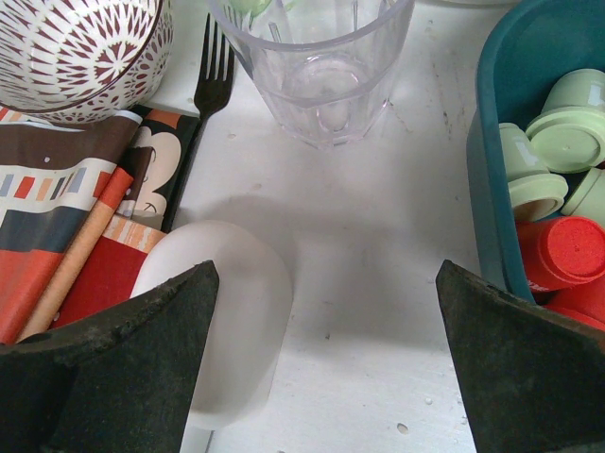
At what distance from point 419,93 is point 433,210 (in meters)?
0.071

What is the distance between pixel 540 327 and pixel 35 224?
23.4cm

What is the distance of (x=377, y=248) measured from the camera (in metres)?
0.189

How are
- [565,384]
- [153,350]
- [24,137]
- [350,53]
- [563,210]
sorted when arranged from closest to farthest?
[565,384] < [153,350] < [350,53] < [563,210] < [24,137]

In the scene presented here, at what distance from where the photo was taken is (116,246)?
19.0 centimetres

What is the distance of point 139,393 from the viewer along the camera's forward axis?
8.4 cm

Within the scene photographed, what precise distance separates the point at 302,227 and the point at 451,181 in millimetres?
82

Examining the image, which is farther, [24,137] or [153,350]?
[24,137]

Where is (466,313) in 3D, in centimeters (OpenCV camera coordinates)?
(5.0, 2.6, 11.2)

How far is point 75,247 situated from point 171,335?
0.381ft

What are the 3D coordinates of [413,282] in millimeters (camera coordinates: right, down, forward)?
(54, 27, 181)

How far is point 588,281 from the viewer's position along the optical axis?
0.133 meters

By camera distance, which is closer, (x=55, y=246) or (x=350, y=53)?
(x=350, y=53)

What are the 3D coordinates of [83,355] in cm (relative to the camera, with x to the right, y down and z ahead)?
(-4.0, 2.3, 6.7)

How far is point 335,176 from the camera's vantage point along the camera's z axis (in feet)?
0.670

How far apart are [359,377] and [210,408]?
7.0cm

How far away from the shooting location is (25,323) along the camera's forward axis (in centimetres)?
17.6

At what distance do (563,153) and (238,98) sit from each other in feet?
0.580

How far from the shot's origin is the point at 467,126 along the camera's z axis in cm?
20.0

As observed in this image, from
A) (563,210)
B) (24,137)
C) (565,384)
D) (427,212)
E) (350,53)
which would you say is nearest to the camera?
(565,384)

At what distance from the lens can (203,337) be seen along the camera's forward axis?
131mm

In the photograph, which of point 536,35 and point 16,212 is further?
point 16,212

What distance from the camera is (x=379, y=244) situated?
0.622 feet
